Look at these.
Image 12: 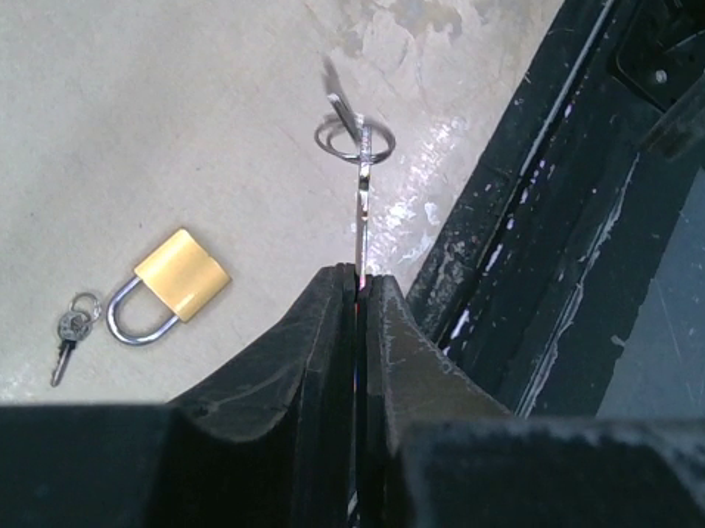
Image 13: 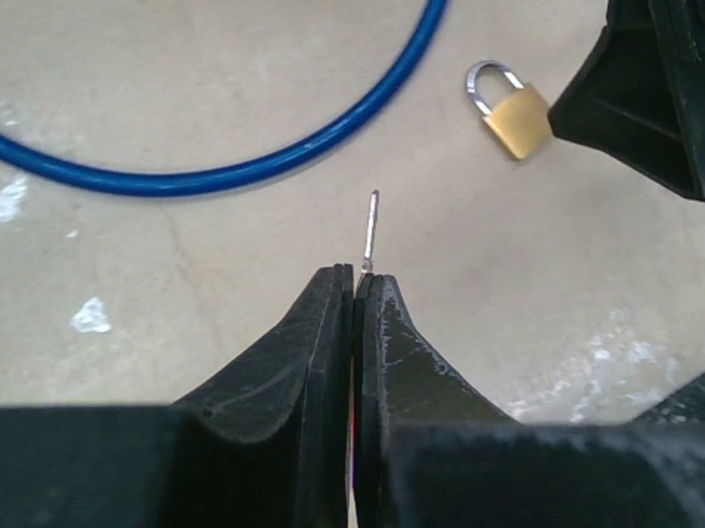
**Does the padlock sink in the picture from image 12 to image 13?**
No.

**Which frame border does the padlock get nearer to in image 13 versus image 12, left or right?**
Right.

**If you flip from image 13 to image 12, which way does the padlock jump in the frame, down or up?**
Down.

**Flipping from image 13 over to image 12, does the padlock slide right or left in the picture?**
Left.

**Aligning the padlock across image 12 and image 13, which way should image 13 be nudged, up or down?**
Down.

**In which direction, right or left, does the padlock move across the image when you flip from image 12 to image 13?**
Right.

